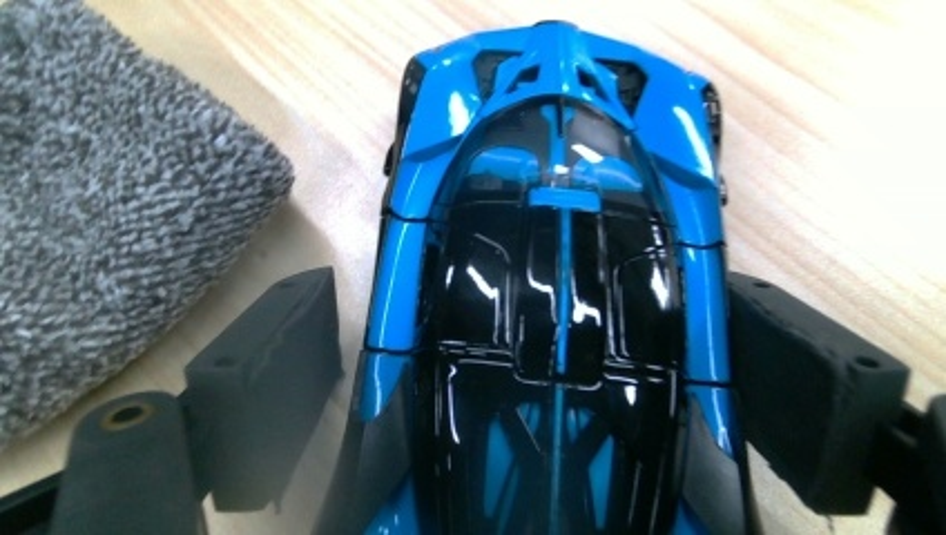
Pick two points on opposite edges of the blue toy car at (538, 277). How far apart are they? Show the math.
True size ≈ 5.8 cm
Edges: (375, 277), (724, 277)
Apparent size = 724 - 375 = 349 px
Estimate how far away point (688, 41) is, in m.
0.138
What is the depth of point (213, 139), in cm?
9.6
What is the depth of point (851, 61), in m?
0.135
